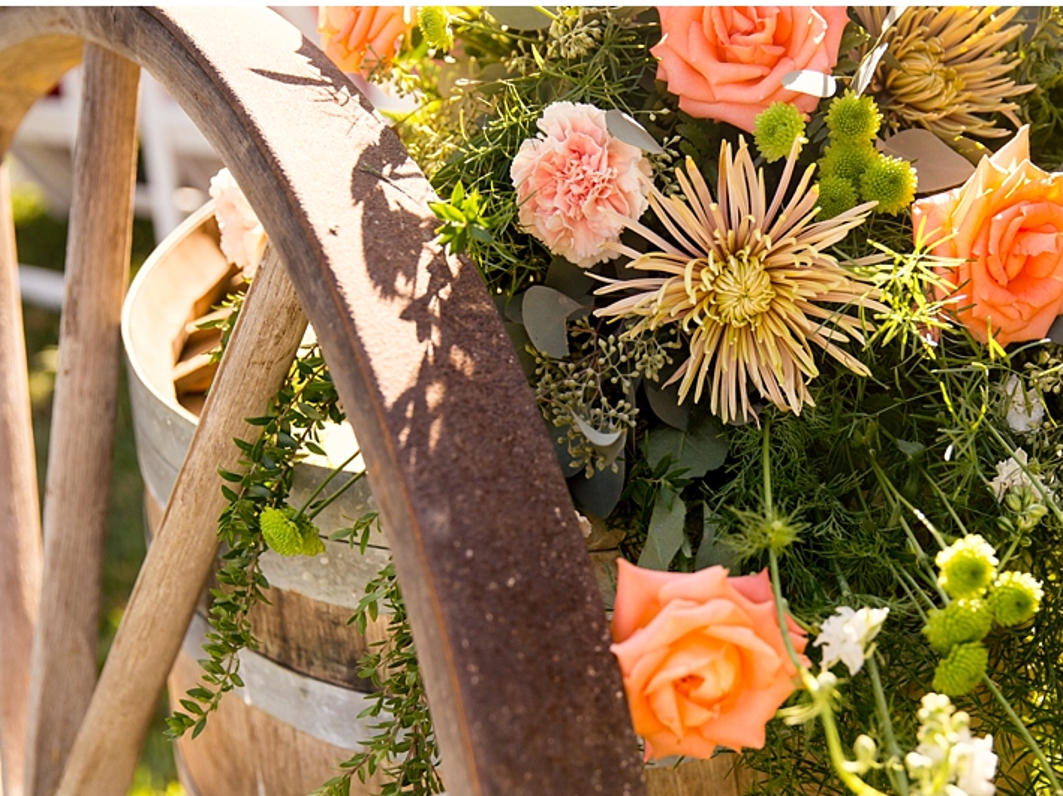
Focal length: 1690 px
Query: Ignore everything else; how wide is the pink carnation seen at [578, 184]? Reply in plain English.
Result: Looks like 0.065m.
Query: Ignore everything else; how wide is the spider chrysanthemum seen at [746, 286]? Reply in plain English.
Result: Looks like 0.103m.
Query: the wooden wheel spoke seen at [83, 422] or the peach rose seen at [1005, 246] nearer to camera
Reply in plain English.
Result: Closer: the peach rose
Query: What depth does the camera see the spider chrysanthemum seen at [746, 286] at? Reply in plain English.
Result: The camera is 0.649m from the spider chrysanthemum seen at [746, 286].
